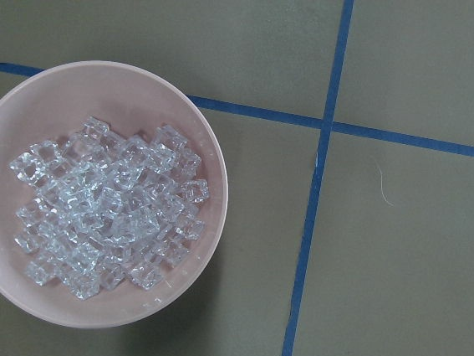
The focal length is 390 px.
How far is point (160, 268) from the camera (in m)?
0.35
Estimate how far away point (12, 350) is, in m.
0.38
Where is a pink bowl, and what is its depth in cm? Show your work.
Pixel: (48, 106)
Opposite edges: (113, 63), (113, 325)
Apparent size = 325 − 63 = 262 px
True size ≈ 19.8 cm
Depth = focal length × true size ÷ apparent size = 390 × 19.8 ÷ 262 = 29.5 cm
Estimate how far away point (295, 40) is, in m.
0.40
